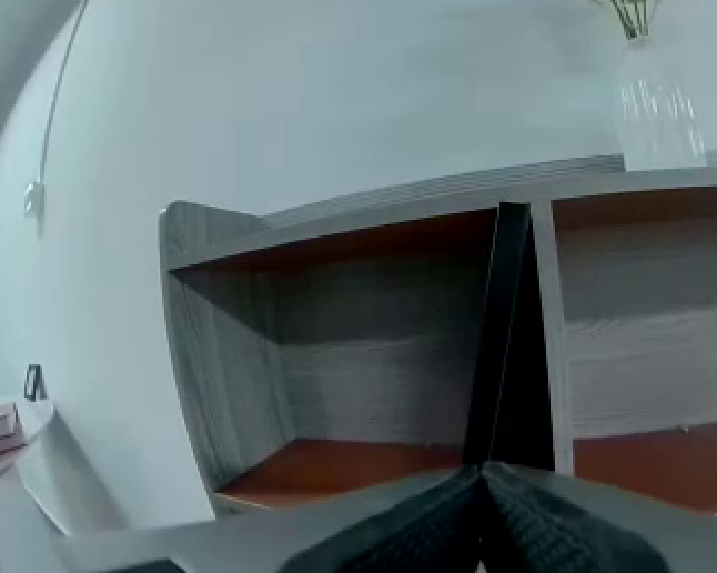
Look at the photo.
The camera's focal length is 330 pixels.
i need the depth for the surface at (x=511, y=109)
27.8 cm

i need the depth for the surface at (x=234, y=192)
45.2 cm

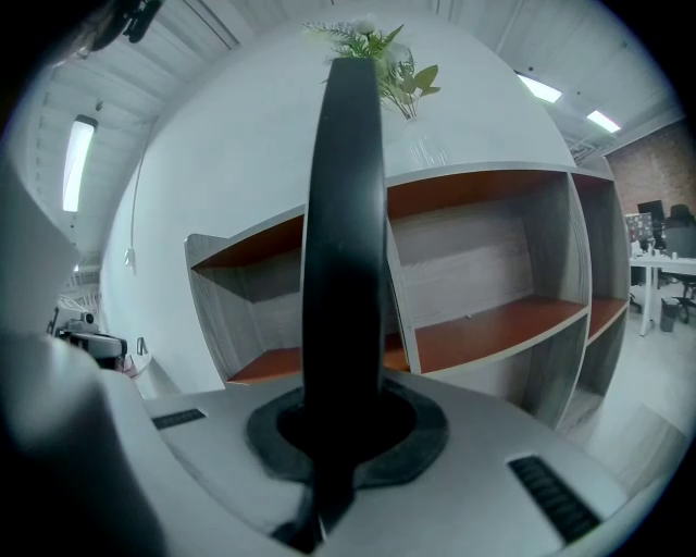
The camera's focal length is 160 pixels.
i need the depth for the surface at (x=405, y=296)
15.6 cm

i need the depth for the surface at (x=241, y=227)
33.8 cm

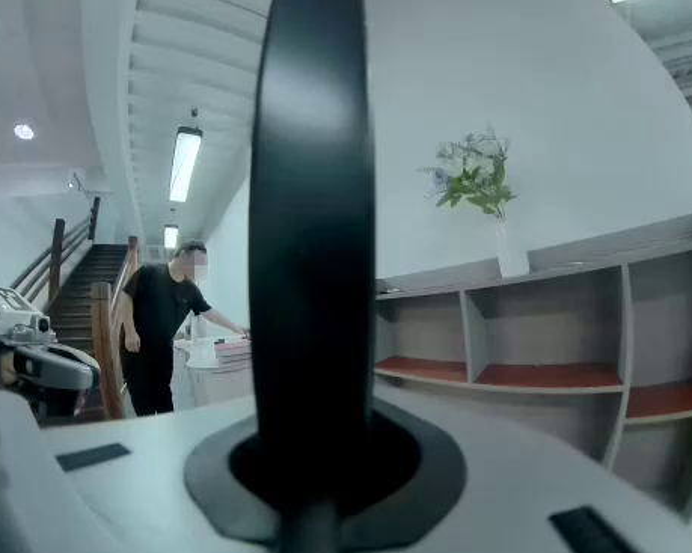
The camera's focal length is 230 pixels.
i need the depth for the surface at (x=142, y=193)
224.3 cm

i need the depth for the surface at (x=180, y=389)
156.3 cm

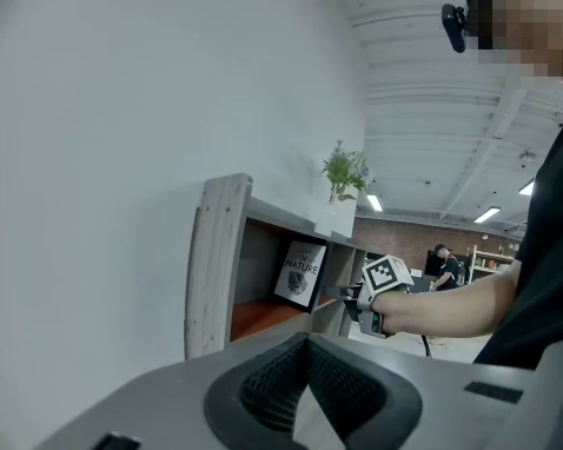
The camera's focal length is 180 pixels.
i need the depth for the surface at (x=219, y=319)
24.9 cm

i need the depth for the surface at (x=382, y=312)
28.1 cm

